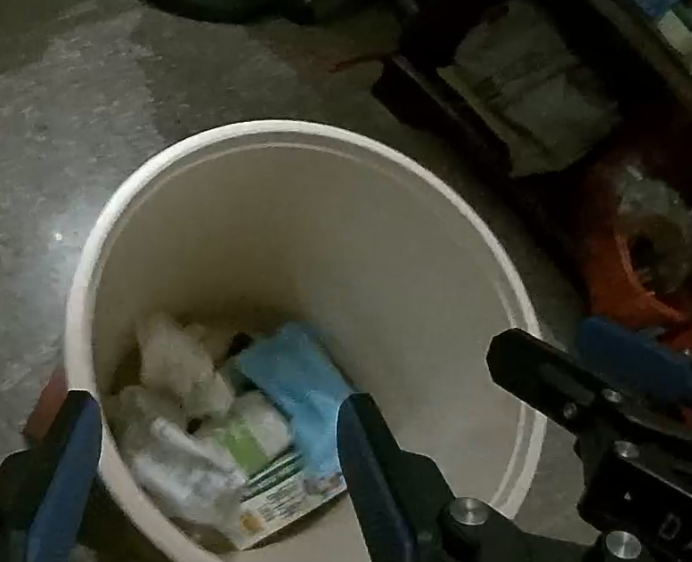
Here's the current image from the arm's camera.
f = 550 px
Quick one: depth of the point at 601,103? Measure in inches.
approx. 30.1 inches
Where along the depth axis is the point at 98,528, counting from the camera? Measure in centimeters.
approx. 47.1 centimeters
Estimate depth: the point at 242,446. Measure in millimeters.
approx. 393 millimeters
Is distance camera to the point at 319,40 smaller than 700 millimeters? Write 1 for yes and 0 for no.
0
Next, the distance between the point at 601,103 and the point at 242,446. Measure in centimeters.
approx. 72.6 centimeters
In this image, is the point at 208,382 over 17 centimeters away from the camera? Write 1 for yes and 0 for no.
1
